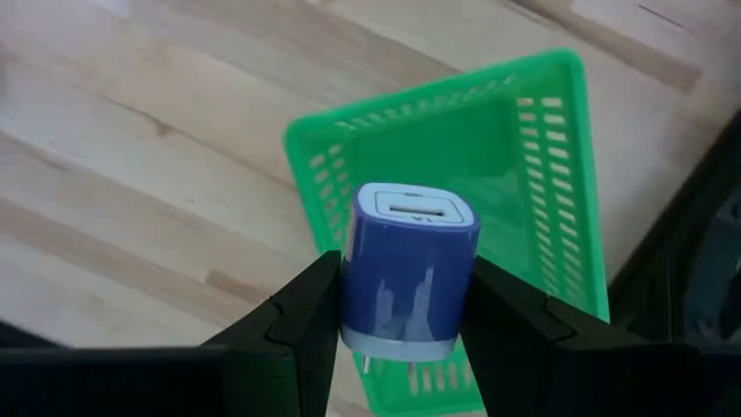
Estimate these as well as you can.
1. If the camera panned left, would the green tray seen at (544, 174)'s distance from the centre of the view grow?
yes
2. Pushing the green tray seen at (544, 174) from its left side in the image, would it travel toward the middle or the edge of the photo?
the edge
